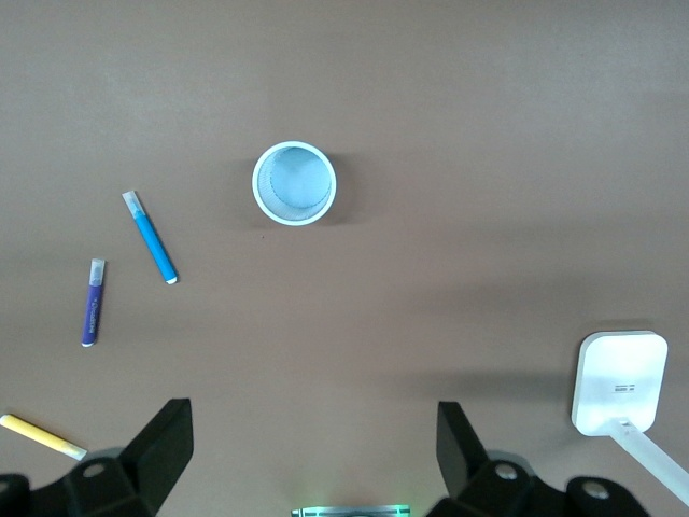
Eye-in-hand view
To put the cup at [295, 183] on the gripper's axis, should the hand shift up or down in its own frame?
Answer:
up
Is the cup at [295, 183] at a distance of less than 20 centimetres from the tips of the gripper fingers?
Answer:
nope
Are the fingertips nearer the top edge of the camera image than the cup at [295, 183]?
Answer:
nope
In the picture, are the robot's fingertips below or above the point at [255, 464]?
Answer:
above
